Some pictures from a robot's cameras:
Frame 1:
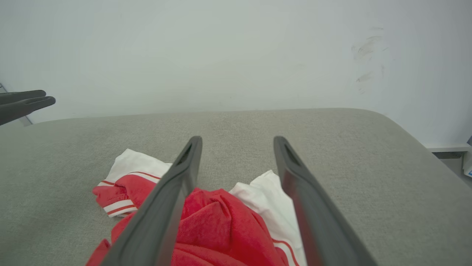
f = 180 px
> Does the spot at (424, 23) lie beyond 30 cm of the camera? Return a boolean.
True
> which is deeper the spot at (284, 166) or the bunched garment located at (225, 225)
The bunched garment located at (225, 225).
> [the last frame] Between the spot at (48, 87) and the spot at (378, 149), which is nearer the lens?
The spot at (378, 149).
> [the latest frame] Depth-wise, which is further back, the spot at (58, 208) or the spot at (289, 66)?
The spot at (289, 66).
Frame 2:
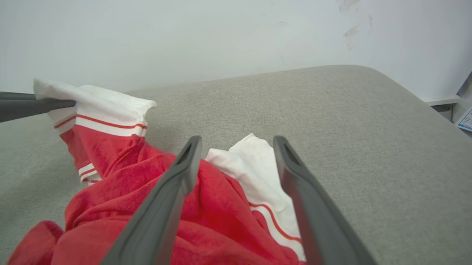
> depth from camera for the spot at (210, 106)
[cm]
33.2 cm.
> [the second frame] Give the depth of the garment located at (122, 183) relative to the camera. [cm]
15.6 cm.
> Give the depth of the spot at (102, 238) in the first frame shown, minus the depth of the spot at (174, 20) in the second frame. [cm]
-28.4 cm.
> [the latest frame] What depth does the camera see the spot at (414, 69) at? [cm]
59.2 cm.
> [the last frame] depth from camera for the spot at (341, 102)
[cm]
29.5 cm.
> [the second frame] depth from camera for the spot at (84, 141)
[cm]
21.4 cm.
